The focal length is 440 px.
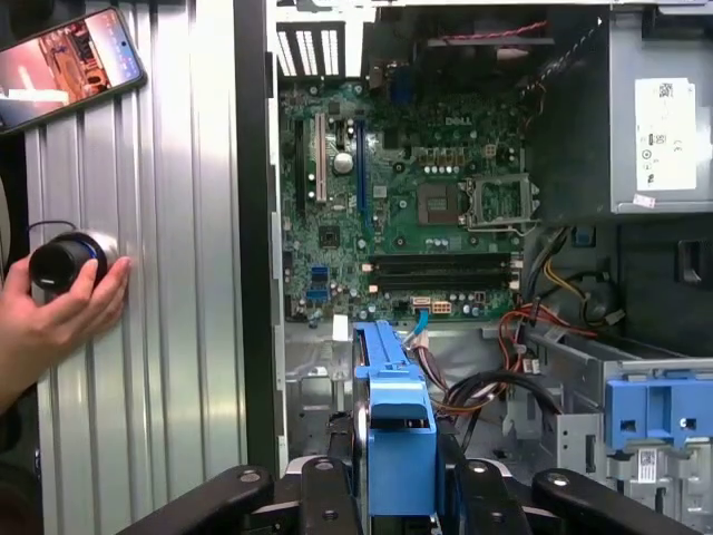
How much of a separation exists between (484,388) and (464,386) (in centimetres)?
1.9

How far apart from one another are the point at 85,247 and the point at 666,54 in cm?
51.6

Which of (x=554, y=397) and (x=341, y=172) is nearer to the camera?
(x=554, y=397)

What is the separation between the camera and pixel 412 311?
1.469 ft

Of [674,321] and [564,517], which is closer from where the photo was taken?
[564,517]

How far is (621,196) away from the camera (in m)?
0.308

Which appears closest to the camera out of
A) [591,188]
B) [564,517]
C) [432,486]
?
[564,517]

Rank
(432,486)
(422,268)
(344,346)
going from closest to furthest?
1. (432,486)
2. (344,346)
3. (422,268)

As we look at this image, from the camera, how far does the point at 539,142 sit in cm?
41.8

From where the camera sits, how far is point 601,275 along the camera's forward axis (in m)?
0.458

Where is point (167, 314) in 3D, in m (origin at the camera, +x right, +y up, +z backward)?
(-0.199, -0.044, -0.464)

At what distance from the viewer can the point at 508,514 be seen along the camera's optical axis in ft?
0.286

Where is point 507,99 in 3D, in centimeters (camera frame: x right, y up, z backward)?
(15.2, 17.4, -44.2)

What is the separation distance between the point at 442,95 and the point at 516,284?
0.203 meters

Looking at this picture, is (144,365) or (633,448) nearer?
(633,448)

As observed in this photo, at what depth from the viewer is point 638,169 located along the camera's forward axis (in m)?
0.308

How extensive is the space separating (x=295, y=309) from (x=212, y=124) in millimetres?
211

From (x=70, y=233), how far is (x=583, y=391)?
490 mm

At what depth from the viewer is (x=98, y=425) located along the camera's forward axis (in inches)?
18.23

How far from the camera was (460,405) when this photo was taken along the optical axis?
406 millimetres

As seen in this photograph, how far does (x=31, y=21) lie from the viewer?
0.439 meters

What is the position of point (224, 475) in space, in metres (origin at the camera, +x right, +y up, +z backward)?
(-0.031, -0.048, -0.104)

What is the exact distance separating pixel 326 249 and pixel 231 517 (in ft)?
1.179
